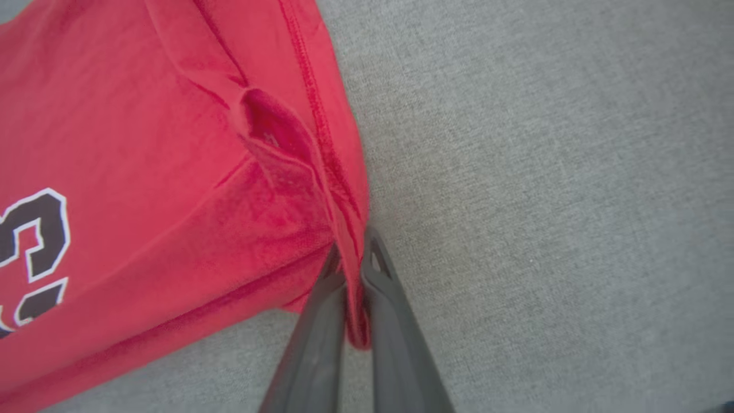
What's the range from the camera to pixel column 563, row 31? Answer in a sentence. Pixel column 563, row 31 sits 11.6 cm from the camera.
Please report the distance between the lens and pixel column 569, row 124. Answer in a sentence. The camera depth at pixel column 569, row 124 is 11.0 cm.
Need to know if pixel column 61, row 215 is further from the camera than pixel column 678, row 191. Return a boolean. true
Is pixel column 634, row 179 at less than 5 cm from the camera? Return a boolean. false
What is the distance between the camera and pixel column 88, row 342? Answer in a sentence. The picture puts pixel column 88, row 342 at a depth of 11.9 cm.
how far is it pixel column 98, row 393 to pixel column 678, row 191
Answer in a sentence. The distance of pixel column 98, row 393 from pixel column 678, row 191 is about 26.4 cm.
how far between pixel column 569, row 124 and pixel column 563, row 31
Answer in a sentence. Pixel column 569, row 124 and pixel column 563, row 31 are 4.3 cm apart.
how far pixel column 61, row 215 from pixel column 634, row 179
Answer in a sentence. A straight line from pixel column 61, row 215 to pixel column 634, row 179 would be 25.5 cm long.
